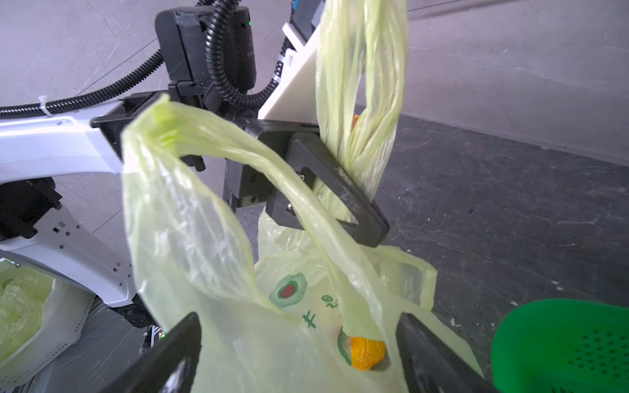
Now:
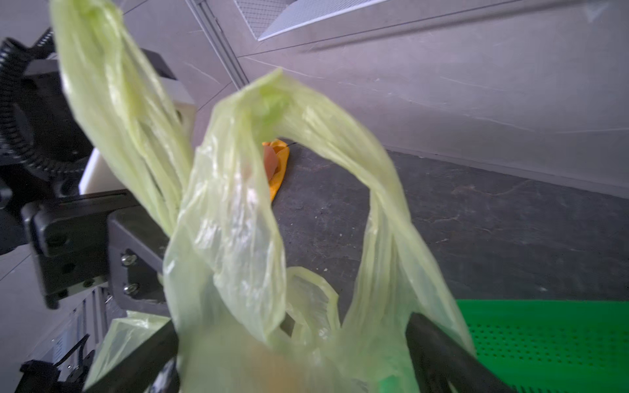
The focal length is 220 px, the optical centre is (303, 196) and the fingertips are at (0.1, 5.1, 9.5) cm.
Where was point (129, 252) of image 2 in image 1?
[305, 171]
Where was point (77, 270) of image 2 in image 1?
[257, 182]
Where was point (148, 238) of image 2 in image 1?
[324, 159]
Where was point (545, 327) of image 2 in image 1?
out of view
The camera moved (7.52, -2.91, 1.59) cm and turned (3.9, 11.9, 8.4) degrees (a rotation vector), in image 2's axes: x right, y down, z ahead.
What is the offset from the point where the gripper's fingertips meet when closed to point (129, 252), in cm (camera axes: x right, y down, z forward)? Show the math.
Same point in image 1: (305, 171)
Lens distortion: small
Corrected for the turn = (305, 171) rotated by (-3.9, -11.9, -8.4) degrees = (256, 189)
Shift in x = 256 - 129 = 127 px
Pixels from centre = 256 - 303 = -47 px
Depth = (focal length * move right - pixels from centre * move ahead) / shift = (220 * 7.52 - (-47) * 1.59) / 127 = (1654.4 - (-74.73)) / 127 = 1729.13 / 127 = 13.6 cm
Right of the camera: about -10.7 cm
Down from the camera: about 3.2 cm
Offset = (right, down, depth) - fingertips = (-10.7, 3.2, 13.6) - (0.1, 5.1, 9.5) = (-10.8, -1.9, 4.1) cm
Between the fingers? no
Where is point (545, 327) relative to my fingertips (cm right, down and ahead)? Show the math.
Same point in image 1: out of view, so can't triangulate
Estimated depth: about 18.5 cm
Right of the camera: about 20.4 cm
Down from the camera: about 10.2 cm
Offset = (right, down, depth) - fingertips = (20.4, 10.2, 18.5) - (0.1, 5.1, 9.5) = (20.3, 5.1, 9.0) cm
Between the fingers? no
